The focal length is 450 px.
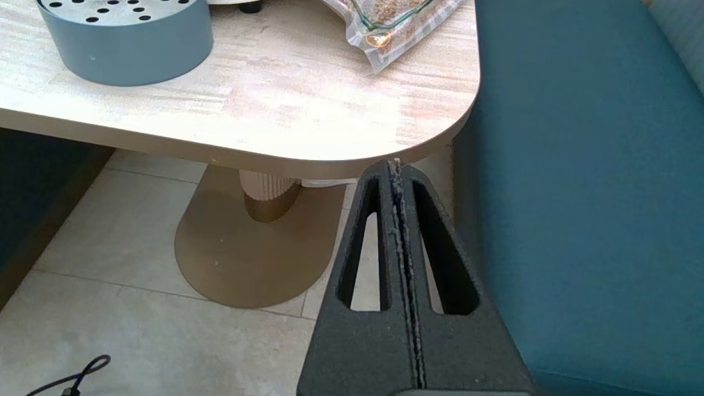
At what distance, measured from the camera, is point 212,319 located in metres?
0.965

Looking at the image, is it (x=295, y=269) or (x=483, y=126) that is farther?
(x=295, y=269)

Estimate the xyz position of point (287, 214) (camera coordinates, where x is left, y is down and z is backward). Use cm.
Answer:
(16.8, 4.1, -115.4)

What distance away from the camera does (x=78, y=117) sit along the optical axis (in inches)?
12.19

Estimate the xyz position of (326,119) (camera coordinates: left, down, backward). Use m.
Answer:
(0.019, -0.059, -0.335)

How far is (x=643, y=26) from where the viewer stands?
1135 millimetres

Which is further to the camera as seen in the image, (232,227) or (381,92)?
(232,227)

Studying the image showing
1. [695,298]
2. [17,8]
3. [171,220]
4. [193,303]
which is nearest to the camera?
[17,8]

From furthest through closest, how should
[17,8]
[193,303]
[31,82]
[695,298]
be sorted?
[193,303], [695,298], [17,8], [31,82]

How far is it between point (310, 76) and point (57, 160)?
0.855 meters

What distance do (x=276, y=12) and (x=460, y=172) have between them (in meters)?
0.613

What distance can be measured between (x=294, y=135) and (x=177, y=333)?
0.772 meters

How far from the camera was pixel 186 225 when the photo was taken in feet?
3.609

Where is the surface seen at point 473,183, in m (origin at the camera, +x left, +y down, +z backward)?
(-0.224, -0.027, -0.830)

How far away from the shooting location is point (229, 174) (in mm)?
1219

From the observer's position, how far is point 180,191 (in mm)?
1164

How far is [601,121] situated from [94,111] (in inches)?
34.80

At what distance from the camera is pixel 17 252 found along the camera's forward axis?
910 mm

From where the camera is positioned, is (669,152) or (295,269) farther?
(295,269)

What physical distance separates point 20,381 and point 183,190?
53.1 cm

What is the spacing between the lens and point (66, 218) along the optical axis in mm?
1063

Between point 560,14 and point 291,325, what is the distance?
1.020m

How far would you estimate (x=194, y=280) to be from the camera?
3.329ft
